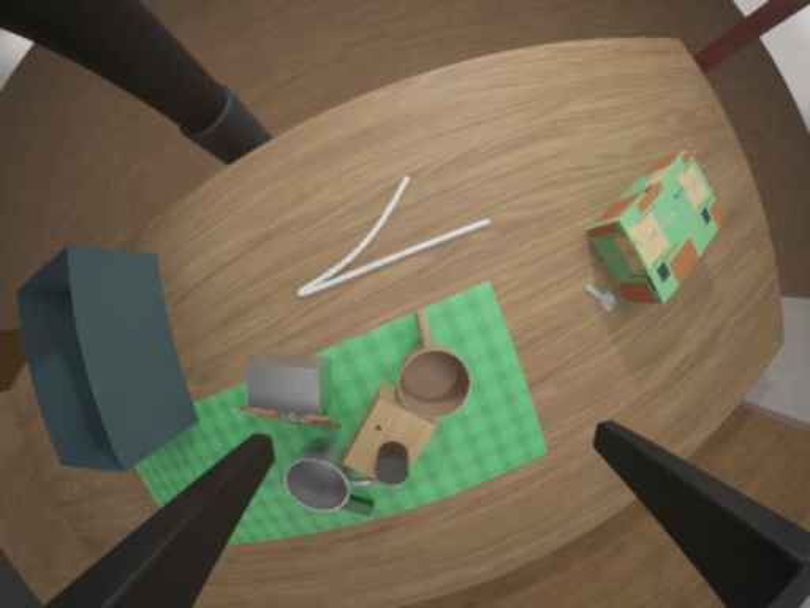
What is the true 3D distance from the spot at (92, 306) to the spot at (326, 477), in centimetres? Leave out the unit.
34
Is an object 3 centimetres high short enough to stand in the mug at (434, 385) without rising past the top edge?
yes
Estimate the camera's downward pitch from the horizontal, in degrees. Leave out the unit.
87
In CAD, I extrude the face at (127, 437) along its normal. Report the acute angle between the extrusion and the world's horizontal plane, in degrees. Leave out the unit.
0
